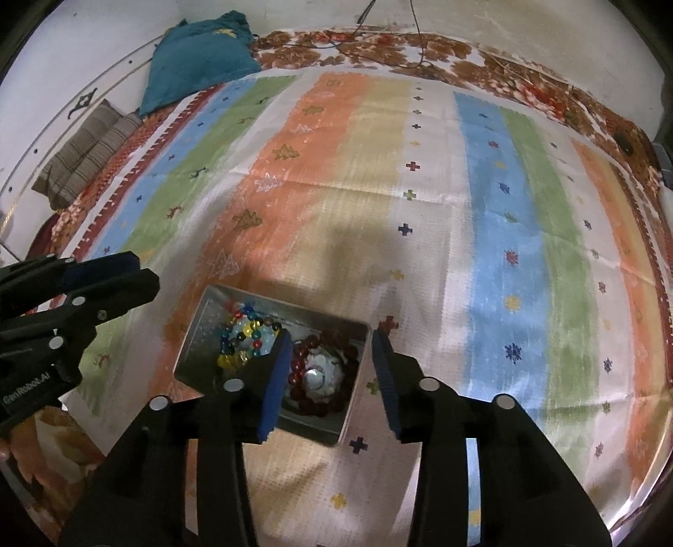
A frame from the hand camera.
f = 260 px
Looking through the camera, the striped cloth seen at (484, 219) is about 28.5 cm away.
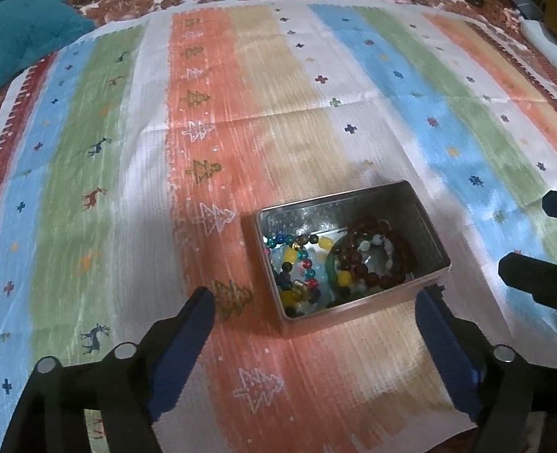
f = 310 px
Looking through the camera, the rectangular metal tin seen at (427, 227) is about 23.7 cm away.
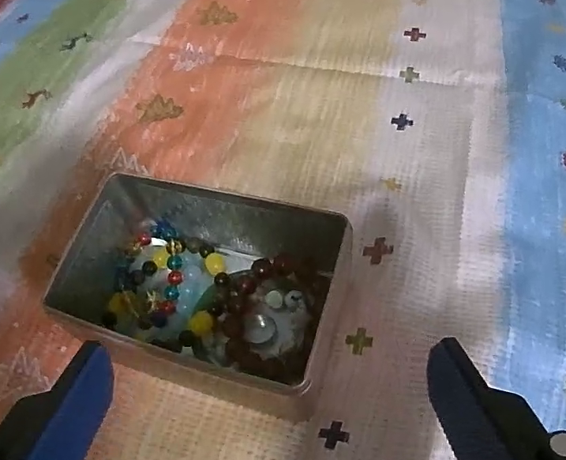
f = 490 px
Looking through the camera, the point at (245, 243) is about 28.9 cm away.
